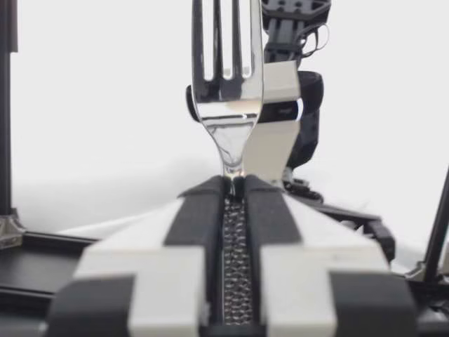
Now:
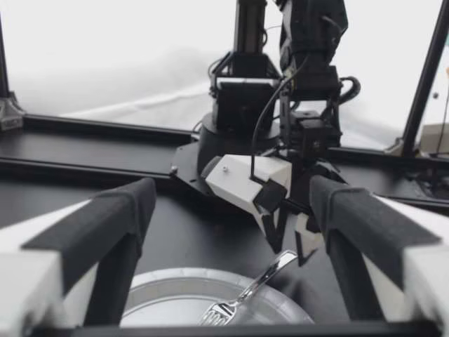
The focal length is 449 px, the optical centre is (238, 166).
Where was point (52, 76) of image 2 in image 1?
[57, 189]
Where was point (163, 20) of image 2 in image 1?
[174, 134]
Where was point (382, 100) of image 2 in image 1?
[398, 217]
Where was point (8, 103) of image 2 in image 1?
[8, 220]
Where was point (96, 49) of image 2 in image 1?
[104, 162]
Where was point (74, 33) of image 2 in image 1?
[83, 147]
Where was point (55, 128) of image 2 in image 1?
[56, 247]
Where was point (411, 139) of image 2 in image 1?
[434, 263]
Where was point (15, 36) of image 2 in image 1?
[23, 150]
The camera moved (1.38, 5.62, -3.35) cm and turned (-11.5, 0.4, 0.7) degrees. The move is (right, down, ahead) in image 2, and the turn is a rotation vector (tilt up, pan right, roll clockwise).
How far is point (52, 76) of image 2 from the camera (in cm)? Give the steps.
In image 1: (57, 189)
Lens distortion: small
Without the rotation = (57, 189) rotated by (11.5, -0.4, -0.7) degrees = (51, 101)
Disparity in y = 101 − 76 = 25 px
Pixels from centre = 101 − 166 = -65 px
Depth = (focal length × move down − pixels from centre × move ahead) / disparity = (449 × 5.62 − (-65) × (-3.35)) / 25 = (2523.38 − 217.75) / 25 = 2305.63 / 25 = 92.2 cm
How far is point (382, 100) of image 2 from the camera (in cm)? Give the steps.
In image 1: (398, 217)
Lens distortion: small
Without the rotation = (398, 217) rotated by (11.5, -0.4, -0.7) degrees = (394, 125)
Disparity in y = 125 − 100 = 25 px
Pixels from centre = 125 − 166 = -41 px
Depth = (focal length × move down − pixels from centre × move ahead) / disparity = (449 × 5.62 − (-41) × (-3.35)) / 25 = (2523.38 − 137.35) / 25 = 2386.03 / 25 = 95.4 cm
